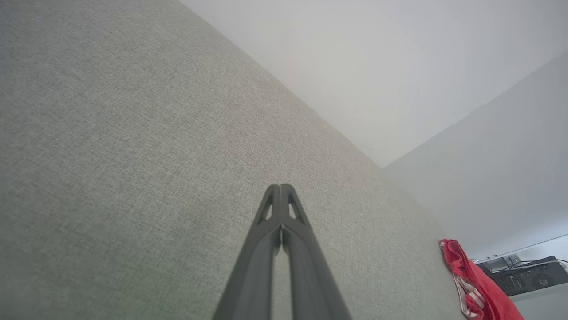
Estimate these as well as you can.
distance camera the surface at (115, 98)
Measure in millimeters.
181 millimeters
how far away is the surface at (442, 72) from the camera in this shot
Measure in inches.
22.5 inches
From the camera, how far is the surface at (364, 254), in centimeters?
27.4 centimeters
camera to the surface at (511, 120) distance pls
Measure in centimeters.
62.6 centimeters
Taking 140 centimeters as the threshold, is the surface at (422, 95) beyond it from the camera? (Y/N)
N
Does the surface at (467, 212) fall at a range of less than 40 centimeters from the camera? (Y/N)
N
